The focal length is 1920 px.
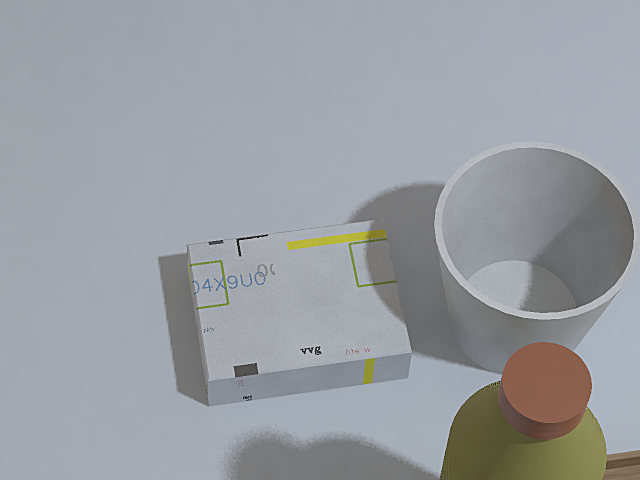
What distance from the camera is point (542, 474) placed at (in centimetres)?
65.6

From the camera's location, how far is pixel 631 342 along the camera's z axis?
0.85m

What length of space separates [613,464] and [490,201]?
0.405 feet

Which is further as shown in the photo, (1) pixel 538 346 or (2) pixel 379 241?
(2) pixel 379 241

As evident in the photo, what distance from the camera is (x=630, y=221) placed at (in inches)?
31.10

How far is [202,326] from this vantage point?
816mm

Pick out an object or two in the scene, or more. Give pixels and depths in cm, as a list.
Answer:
- cup (531, 248): 85.4 cm

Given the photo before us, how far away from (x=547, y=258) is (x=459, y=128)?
8.5 centimetres

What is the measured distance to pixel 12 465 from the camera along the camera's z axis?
80.9 centimetres

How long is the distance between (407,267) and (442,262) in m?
0.08

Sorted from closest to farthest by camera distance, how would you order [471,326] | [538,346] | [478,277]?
1. [538,346]
2. [471,326]
3. [478,277]

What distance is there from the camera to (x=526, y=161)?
811 millimetres

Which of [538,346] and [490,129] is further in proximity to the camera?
[490,129]

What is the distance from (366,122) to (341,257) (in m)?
0.09

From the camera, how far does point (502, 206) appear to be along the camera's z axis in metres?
0.83

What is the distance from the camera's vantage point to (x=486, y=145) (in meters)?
0.90

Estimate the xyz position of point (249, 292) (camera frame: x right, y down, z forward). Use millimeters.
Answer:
(-30, 23, 825)

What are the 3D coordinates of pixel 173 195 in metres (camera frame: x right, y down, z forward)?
(-0.067, -0.020, 0.879)
